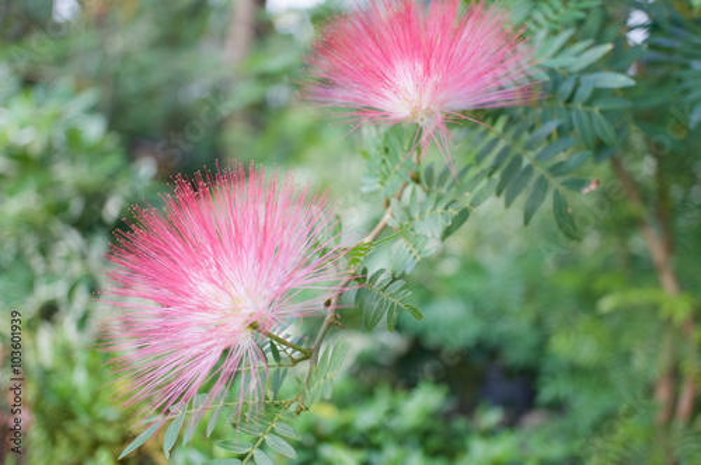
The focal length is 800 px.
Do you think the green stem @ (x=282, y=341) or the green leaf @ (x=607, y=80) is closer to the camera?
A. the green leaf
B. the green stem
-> B.
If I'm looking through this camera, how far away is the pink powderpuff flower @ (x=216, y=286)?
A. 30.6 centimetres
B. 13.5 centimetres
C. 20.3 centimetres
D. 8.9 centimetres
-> C.
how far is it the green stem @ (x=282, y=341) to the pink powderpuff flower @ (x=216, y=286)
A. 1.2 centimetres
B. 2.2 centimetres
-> B.
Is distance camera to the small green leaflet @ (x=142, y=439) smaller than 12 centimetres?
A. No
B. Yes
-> A.
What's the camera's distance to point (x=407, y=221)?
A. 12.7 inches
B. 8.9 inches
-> B.
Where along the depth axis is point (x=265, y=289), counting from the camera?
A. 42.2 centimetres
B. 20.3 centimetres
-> B.
